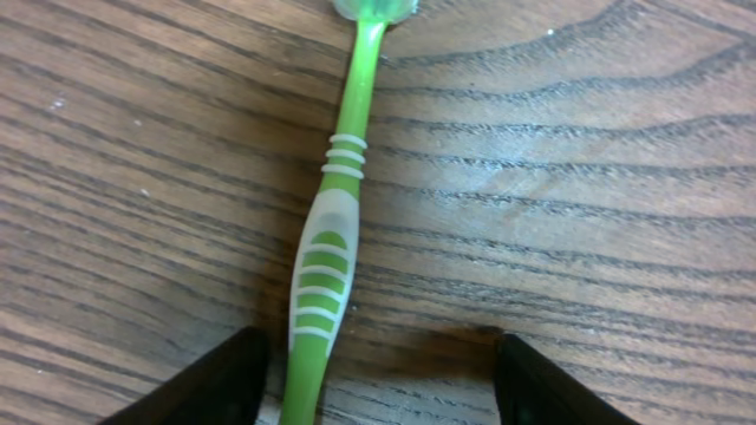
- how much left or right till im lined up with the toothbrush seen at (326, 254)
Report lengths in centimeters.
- Left: 1.0 cm
